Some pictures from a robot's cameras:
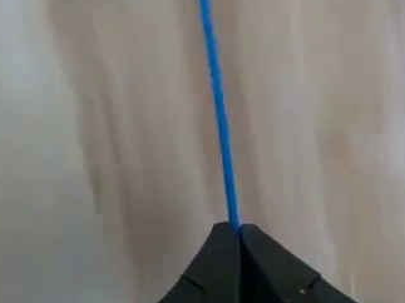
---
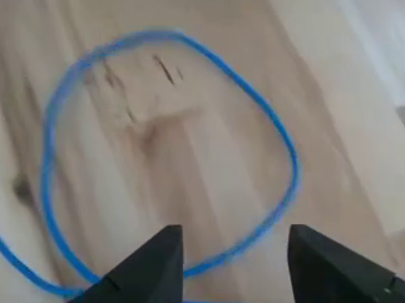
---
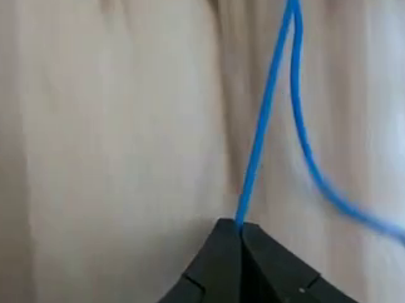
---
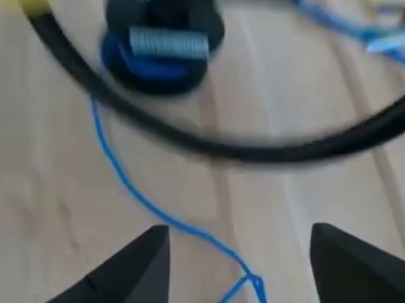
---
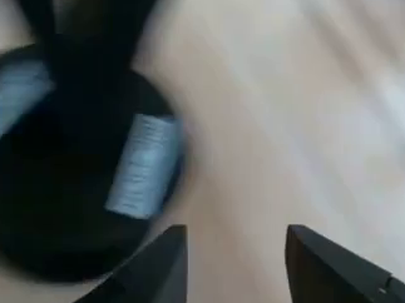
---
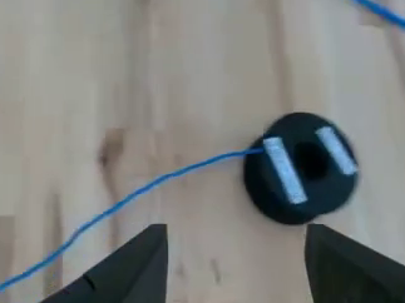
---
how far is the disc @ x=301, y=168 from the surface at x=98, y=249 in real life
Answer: about 141 millimeters
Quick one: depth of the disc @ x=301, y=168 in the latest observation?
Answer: about 268 millimeters
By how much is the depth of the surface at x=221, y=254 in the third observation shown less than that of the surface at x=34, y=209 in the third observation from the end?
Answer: 113 millimeters
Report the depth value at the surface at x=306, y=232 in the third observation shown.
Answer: about 127 millimeters
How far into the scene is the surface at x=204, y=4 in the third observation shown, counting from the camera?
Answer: about 117 millimeters
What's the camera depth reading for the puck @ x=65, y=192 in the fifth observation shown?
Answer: about 116 millimeters
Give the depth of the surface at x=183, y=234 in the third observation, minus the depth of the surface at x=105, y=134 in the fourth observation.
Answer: -114 millimeters
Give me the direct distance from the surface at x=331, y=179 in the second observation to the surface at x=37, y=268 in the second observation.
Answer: about 119 millimeters
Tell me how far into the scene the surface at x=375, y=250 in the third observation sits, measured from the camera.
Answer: about 138 millimeters
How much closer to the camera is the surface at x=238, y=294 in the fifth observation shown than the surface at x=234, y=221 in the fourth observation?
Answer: 87 millimeters
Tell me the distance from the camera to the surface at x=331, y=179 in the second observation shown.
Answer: about 168 millimeters
